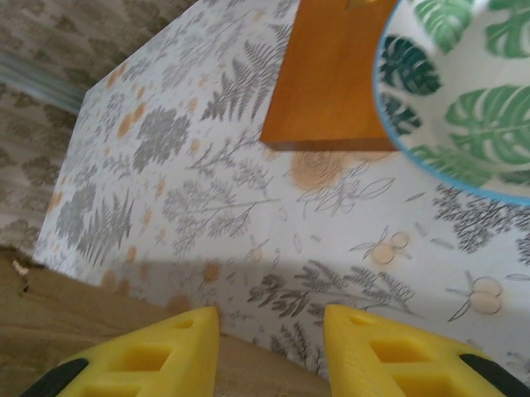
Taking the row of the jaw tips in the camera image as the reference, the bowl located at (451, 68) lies above it.
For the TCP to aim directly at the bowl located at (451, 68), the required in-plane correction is 84 millimetres right and 64 millimetres up.
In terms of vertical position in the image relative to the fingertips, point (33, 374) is further down.
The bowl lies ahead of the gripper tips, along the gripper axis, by 87 millimetres.
